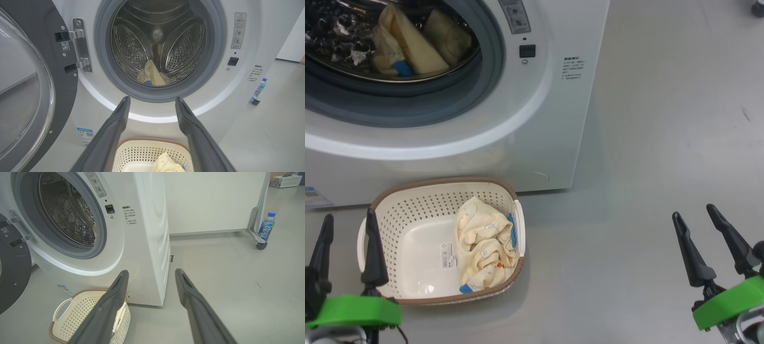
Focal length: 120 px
If you stretched a string from the surface at column 232, row 319 straight to the castor at pixel column 260, row 245, how long would it be? Give it in cm. Round it. 58
How far into the scene is the castor at pixel column 260, row 245, counting from the camera? Give it in cm. Round it. 73
Find the depth of the surface at column 232, row 319. Give it in cm. Round it. 46
Can you tell how far the surface at column 215, row 261 is from the camera? Give it in cm. Round it. 74
Is the surface at column 158, row 300 further away from the camera than the surface at column 241, row 199? (yes/no) No.
Quick one: depth of the surface at column 83, row 229? Give it in cm. Round it. 54
If I'm looking through this camera, how far away is the surface at column 81, row 312? Give it in cm. Round it. 56
What's the z-distance of the surface at column 88, row 309 from the camera? Give it in cm. Round it. 58
